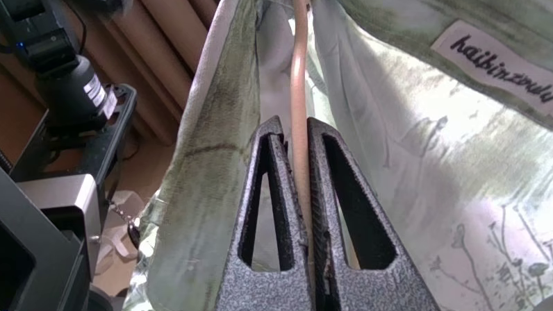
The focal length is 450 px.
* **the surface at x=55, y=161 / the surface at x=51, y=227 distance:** 200 mm.
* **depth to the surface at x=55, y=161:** 652 mm.
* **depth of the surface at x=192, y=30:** 1456 mm.
